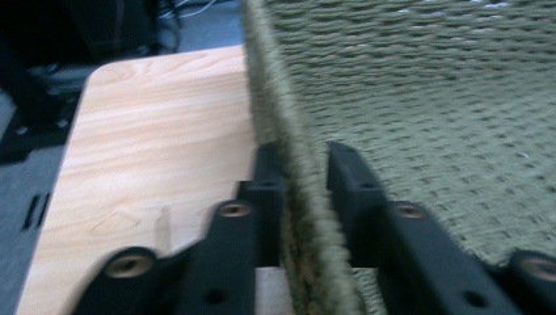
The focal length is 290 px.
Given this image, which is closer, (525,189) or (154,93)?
(525,189)

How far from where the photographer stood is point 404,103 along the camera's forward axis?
241 millimetres

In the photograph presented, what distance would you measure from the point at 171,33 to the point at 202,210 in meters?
1.582

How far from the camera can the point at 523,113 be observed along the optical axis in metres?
0.236

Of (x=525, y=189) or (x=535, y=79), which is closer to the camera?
(x=525, y=189)

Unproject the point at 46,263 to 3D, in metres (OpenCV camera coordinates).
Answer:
(-0.143, 0.065, 0.175)

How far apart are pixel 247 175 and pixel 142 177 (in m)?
0.078

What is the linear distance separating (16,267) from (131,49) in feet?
3.085

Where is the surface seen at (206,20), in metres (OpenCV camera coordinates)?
(-0.403, -0.774, 1.596)

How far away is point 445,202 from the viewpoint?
18.6 centimetres

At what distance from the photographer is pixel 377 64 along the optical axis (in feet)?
0.761

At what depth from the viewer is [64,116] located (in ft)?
3.589

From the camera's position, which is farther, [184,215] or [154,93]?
[154,93]

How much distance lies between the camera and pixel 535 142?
21.8 cm

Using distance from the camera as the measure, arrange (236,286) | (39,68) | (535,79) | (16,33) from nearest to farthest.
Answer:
(236,286)
(535,79)
(16,33)
(39,68)

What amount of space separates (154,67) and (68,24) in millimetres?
1169

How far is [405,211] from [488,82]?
261 millimetres

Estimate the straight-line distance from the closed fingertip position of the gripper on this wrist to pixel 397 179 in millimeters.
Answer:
110

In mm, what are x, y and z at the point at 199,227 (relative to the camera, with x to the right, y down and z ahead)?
(-51, 46, 186)

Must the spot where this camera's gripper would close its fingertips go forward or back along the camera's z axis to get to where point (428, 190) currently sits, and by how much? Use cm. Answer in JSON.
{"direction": "forward", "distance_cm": 7.7}

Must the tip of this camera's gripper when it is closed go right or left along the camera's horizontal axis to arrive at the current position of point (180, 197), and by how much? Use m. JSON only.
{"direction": "left", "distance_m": 0.078}

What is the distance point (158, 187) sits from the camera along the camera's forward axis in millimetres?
206

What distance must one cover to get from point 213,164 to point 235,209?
0.486ft

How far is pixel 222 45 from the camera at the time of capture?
1.438 meters

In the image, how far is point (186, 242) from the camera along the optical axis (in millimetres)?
180

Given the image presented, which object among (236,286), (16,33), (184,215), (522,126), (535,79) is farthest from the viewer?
(16,33)

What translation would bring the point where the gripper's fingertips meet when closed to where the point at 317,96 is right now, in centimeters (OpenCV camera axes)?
(2.3, -5.8, 12.3)
